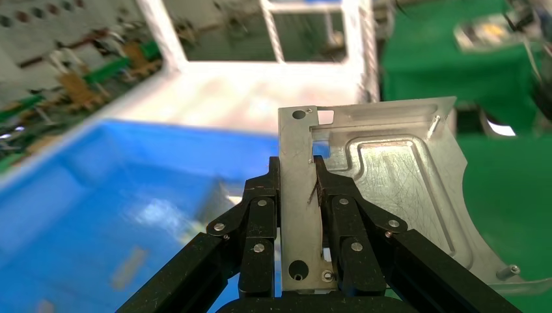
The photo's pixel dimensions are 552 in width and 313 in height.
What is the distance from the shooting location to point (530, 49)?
42.44 inches

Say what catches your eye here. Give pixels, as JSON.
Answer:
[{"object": "bracket", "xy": [390, 182]}]

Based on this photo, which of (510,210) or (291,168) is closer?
(291,168)

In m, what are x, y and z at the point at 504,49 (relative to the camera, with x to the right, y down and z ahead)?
(0.898, -0.434, 1.105)

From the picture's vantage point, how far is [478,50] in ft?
3.78

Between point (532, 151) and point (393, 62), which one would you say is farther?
point (393, 62)

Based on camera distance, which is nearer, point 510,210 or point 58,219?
point 58,219

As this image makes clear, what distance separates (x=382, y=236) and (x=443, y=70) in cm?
136.4

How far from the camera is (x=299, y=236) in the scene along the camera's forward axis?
0.13m

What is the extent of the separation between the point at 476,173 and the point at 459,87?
769 mm

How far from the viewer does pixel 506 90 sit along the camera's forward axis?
3.875ft

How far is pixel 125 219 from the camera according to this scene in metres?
0.34

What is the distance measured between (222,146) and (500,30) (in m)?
1.42

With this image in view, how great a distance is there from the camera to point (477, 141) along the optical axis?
717 millimetres

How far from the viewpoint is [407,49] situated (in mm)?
1357

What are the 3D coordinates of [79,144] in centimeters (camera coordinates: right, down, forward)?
(-25.8, -2.0, 36.8)

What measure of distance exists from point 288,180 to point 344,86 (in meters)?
0.45

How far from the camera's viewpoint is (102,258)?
301 millimetres
